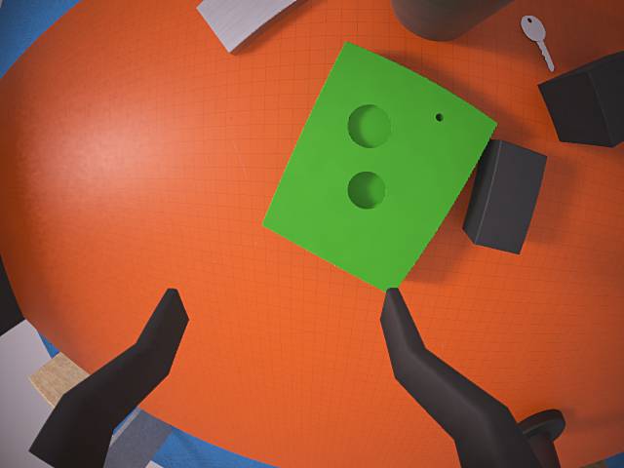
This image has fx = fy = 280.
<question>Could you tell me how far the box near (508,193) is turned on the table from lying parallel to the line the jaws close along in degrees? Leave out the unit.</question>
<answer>82</answer>
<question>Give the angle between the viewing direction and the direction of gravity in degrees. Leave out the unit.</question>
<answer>24</answer>
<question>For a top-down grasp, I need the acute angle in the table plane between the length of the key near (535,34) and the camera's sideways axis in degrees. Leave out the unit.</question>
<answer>75</answer>
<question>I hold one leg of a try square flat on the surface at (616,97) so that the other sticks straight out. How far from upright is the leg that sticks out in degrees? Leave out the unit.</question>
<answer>0</answer>
